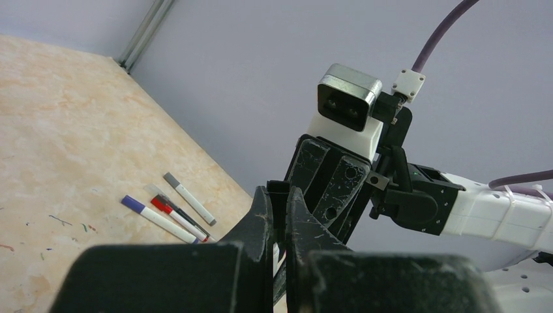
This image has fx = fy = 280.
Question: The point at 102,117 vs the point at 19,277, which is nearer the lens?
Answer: The point at 19,277

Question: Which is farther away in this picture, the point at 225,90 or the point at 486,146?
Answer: The point at 225,90

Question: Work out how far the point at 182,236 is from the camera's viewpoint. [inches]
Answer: Around 16.4 inches

